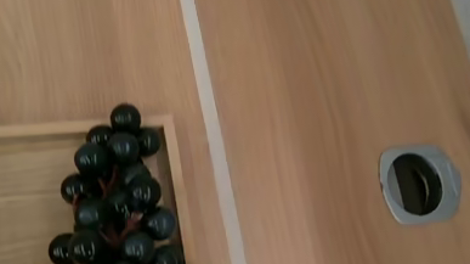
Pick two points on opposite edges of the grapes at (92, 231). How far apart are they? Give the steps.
Actual size ≈ 7.3 cm
Endpoints: (50, 243), (171, 210)
Apparent size = √((171 − 50)² + (243 − 210)²) = 125 px
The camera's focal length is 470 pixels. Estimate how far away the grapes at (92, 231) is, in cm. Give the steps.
Distance from the camera = focal length × actual size ÷ apparent size = 470 × 7.3 ÷ 125 = 27.4 cm
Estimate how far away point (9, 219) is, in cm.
30.6
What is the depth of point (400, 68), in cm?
42.7
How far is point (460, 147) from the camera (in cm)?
42.7
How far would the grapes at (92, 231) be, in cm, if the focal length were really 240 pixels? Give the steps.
Distance from the camera = focal length × actual size ÷ apparent size = 240 × 7.3 ÷ 125 = 14.0 cm
